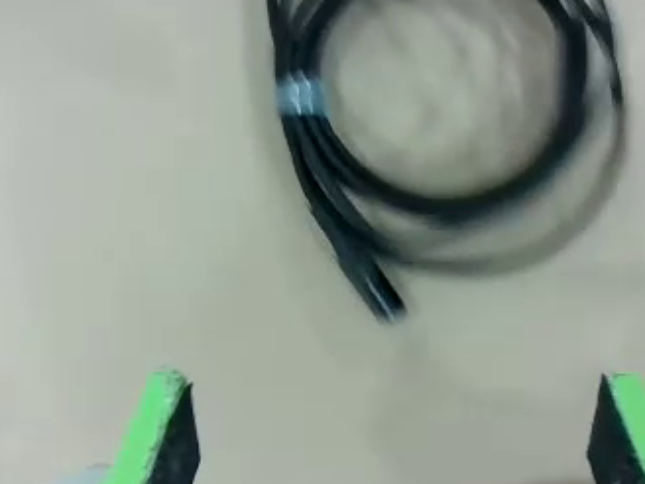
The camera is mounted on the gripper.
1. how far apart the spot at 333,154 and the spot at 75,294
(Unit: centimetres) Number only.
12.3
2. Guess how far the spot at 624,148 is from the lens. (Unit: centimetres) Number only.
28.2
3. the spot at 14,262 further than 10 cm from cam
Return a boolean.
true
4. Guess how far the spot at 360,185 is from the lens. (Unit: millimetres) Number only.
273
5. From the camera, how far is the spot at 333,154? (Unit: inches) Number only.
10.6
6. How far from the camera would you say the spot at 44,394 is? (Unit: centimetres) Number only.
29.2
